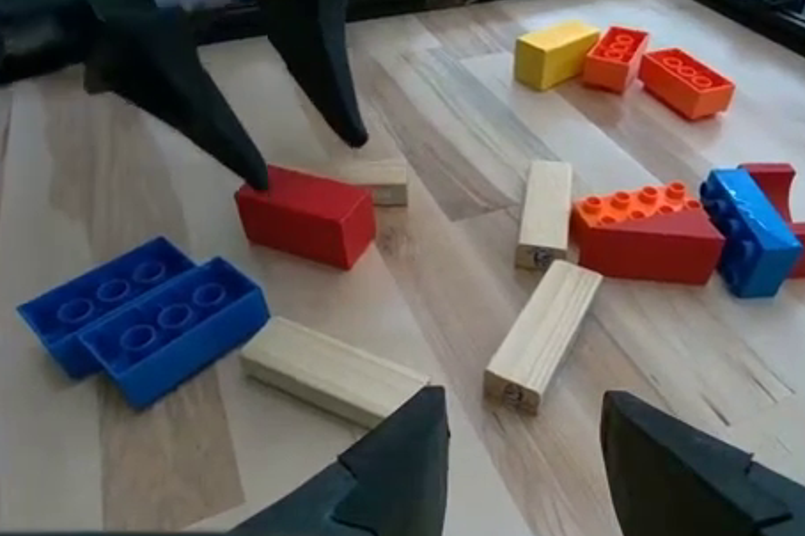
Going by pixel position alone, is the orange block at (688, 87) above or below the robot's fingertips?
Above
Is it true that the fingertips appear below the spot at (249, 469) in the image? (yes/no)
No
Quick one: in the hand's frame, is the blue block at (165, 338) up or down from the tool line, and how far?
Down by 37 mm
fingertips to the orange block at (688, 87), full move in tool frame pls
Right by 132 mm, then up by 60 mm, then forward by 322 mm
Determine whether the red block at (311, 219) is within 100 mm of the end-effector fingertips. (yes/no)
No
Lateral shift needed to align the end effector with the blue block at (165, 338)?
Left by 138 mm
